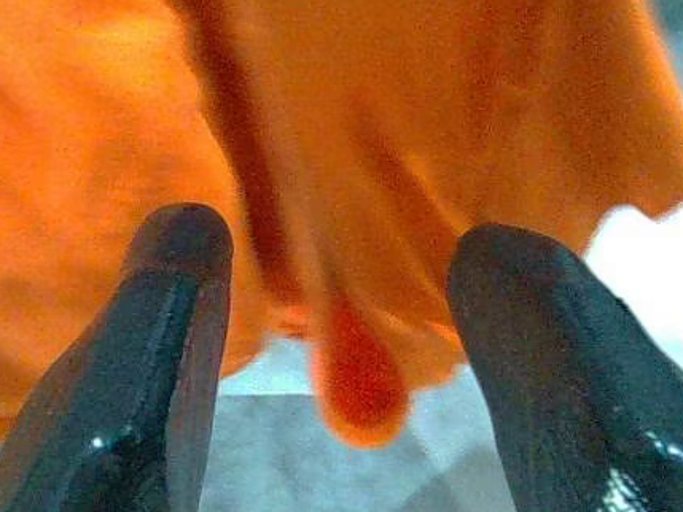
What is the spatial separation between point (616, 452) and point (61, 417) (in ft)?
0.167

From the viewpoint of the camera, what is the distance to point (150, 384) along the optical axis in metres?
0.060

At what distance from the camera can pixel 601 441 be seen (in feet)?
0.206

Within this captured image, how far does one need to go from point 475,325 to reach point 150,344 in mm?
51

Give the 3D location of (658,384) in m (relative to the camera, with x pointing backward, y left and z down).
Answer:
(-0.065, -0.030, 0.012)

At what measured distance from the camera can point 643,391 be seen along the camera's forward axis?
0.208 ft

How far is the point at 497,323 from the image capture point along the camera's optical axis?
0.086m

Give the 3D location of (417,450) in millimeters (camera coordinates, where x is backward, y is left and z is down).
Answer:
(-841, -95, 245)

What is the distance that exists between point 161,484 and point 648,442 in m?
0.045

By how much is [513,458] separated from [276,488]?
2.875 ft

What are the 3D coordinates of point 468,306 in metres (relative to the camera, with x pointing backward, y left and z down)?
(-0.099, -0.019, 0.007)

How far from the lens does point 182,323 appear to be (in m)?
0.067

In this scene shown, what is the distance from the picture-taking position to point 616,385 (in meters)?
0.063

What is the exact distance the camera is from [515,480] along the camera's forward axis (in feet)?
0.293

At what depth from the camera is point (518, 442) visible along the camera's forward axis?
0.269 feet

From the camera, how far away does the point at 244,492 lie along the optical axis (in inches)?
36.33
